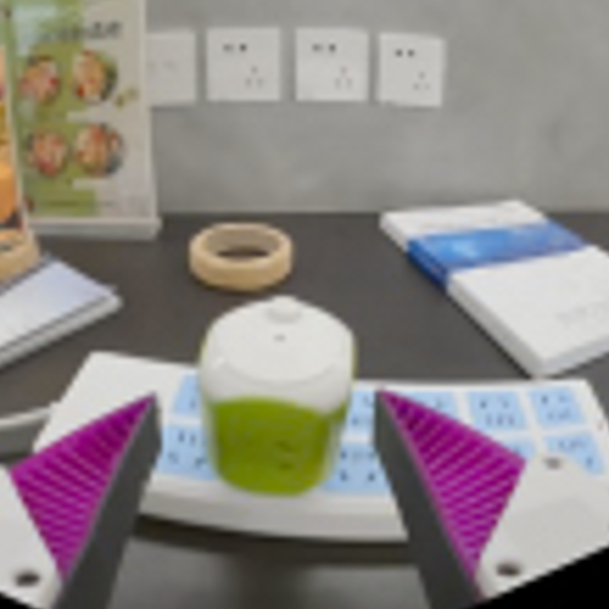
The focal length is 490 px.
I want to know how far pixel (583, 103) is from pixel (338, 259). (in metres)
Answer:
0.451 metres
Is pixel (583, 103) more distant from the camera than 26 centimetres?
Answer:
Yes
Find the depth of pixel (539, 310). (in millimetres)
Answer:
389 millimetres
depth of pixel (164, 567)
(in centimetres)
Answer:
20.9 centimetres
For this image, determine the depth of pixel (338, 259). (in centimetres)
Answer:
51.1 centimetres
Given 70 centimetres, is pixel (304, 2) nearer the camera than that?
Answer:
Yes
